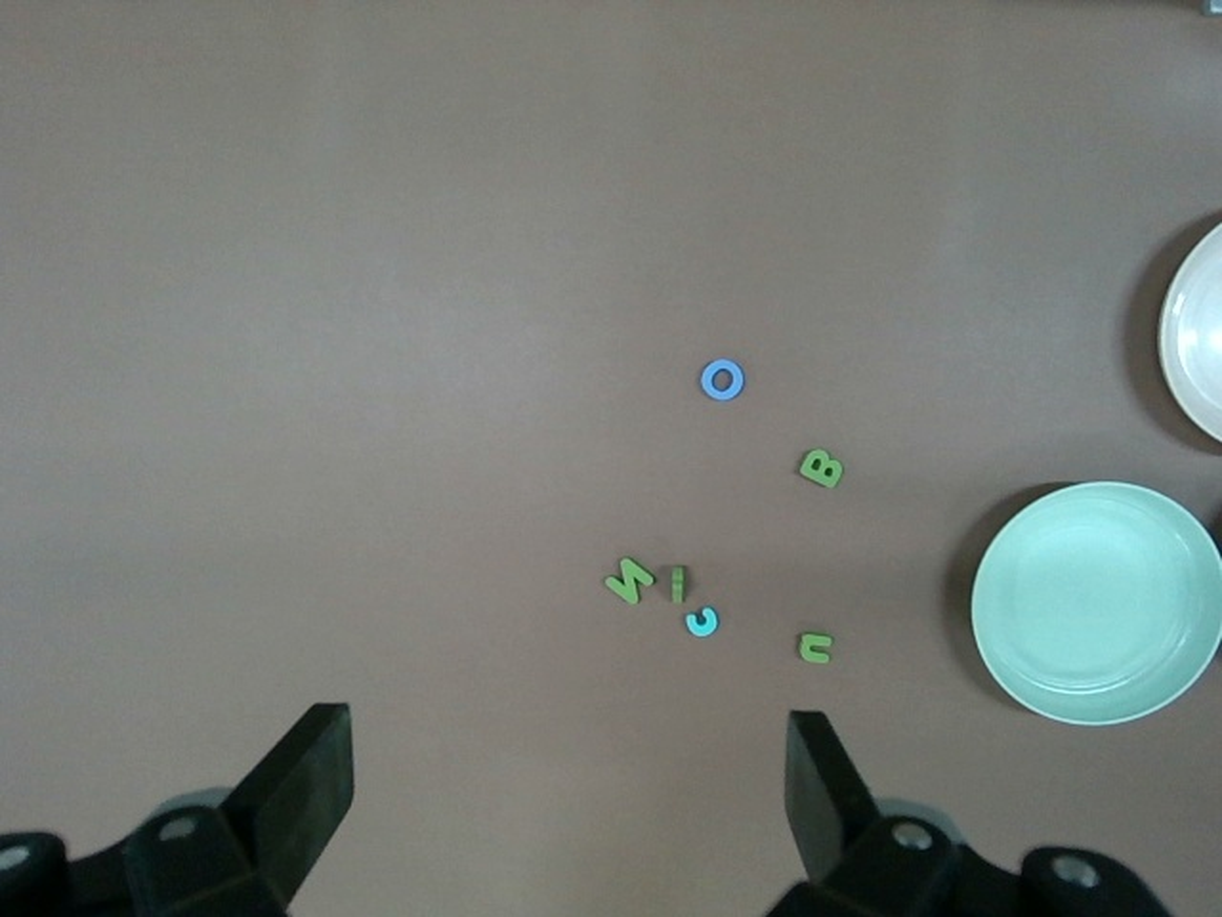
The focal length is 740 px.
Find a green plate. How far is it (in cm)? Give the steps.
Pixel: (1096, 597)
Edges: (1096, 482), (1096, 723)
Span in the image = 723 - 482 = 241 px
Physical span ~ 19.6 cm
Depth = focal length * physical span / span in the image = 740 * 19.6 / 241 = 60.2 cm
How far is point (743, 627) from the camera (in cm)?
62.7
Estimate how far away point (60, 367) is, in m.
0.637
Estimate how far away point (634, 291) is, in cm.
60.7
